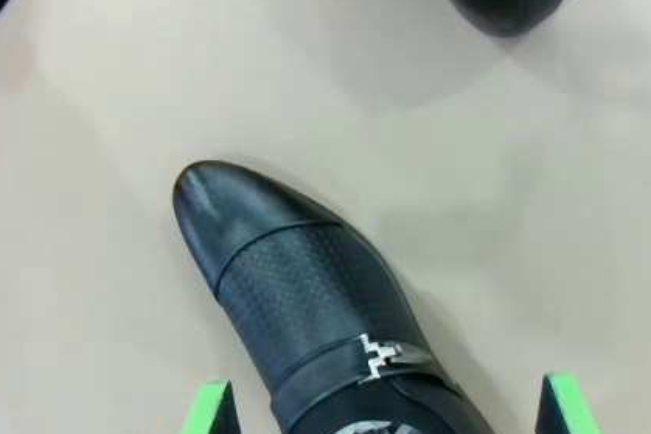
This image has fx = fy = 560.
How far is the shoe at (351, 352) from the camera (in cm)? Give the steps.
True size ≈ 9.0 cm
Opposite edges: (270, 404), (412, 314)
Size in the image = sqrt((412 - 270)^2 + (404 - 314)^2) = 168 px
Depth = focal length * true size / size in the image = 560 * 9.0 / 168 = 30.0 cm
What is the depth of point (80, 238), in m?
0.365
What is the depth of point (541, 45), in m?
0.306
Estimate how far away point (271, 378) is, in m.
0.282
